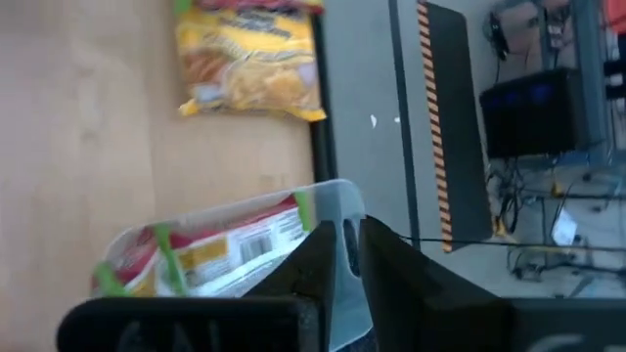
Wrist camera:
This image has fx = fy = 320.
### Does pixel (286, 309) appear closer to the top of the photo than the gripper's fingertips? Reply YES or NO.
NO

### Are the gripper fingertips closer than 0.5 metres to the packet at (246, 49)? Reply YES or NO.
YES

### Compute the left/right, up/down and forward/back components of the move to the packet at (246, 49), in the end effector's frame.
left 0.069 metres, up 0.065 metres, forward 0.201 metres

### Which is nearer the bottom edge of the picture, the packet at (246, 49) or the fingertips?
the fingertips

